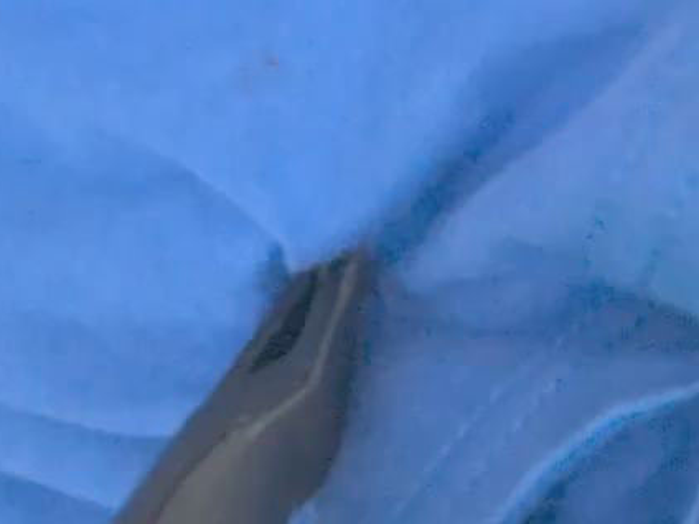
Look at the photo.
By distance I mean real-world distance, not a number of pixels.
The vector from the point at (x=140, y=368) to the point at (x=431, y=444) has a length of 4.8 cm.
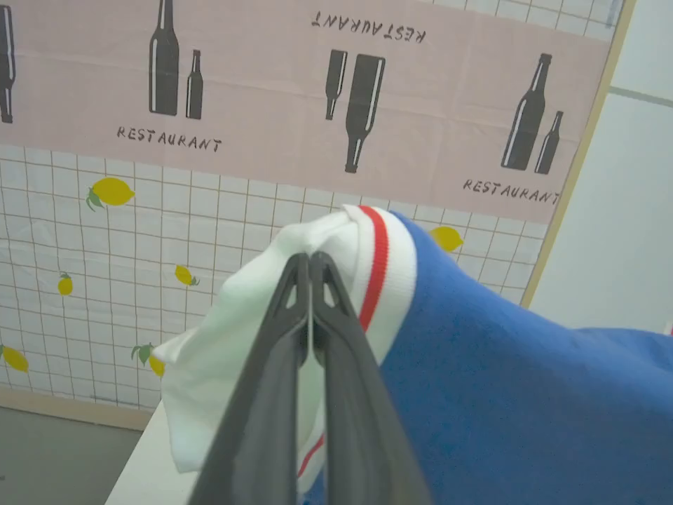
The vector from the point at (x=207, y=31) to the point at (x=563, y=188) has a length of 65.3 cm.
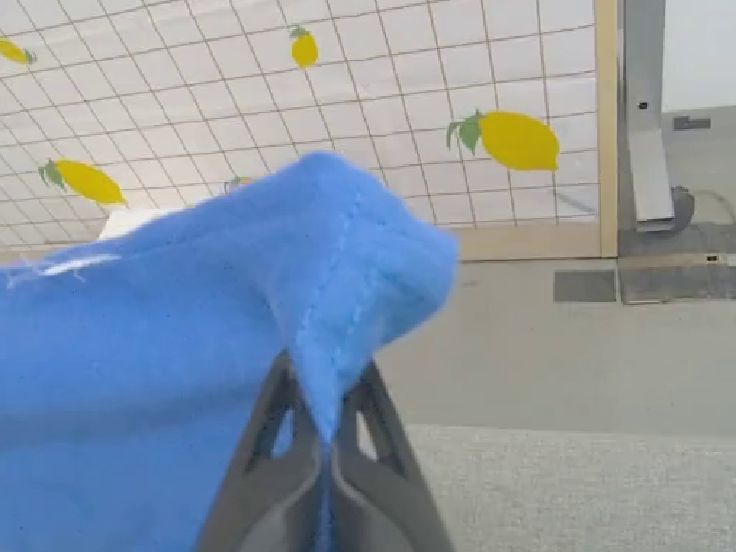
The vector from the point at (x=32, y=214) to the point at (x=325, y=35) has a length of 60.5 cm.
